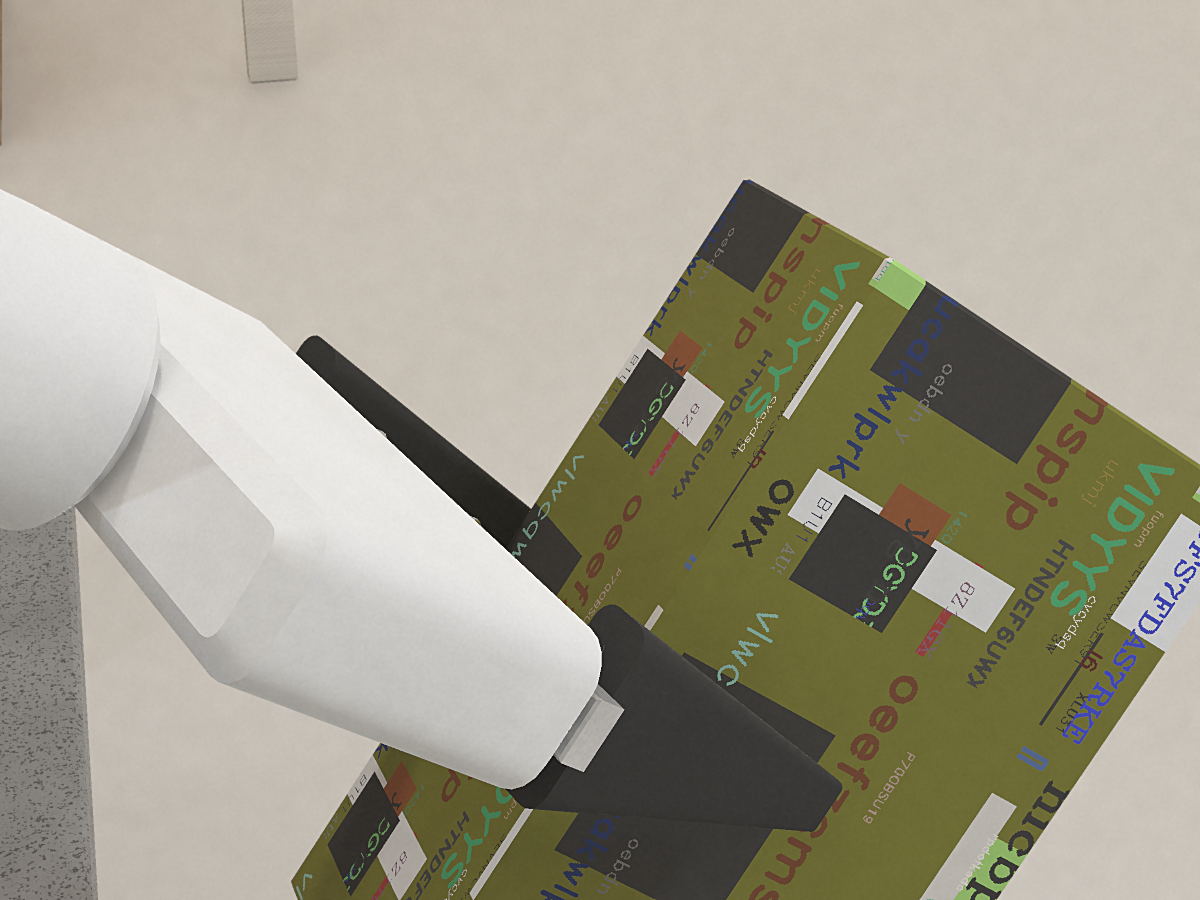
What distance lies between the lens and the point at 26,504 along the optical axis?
0.338 m

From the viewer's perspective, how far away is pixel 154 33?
11.820ft

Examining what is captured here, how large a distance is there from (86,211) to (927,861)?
2.585 meters

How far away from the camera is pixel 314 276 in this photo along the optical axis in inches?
106.53

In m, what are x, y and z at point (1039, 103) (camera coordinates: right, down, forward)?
(0.600, -0.473, 3.240)

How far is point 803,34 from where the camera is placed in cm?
355.2

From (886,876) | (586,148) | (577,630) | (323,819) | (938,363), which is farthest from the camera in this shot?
(586,148)

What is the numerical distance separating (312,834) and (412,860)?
1.312 meters

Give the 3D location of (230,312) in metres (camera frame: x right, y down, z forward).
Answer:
(-0.066, -0.025, 0.425)

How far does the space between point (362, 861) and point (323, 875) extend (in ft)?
0.050

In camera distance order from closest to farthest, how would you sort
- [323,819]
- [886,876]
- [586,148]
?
[886,876] → [323,819] → [586,148]

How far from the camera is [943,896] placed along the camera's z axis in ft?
1.468

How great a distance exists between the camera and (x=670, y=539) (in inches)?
16.56

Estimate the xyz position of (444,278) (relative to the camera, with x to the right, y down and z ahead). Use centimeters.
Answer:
(-17.6, -19.5, 269.5)

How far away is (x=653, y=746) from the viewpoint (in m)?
0.368

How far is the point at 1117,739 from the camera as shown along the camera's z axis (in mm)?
1826

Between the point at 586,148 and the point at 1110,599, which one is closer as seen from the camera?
the point at 1110,599

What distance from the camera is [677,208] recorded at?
9.481 feet

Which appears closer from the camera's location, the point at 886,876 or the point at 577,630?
the point at 577,630

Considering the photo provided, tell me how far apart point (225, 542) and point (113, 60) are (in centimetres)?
328.3

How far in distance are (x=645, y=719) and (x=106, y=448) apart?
9.2cm

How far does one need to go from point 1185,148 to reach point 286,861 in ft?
5.953

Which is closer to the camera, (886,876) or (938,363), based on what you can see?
(938,363)
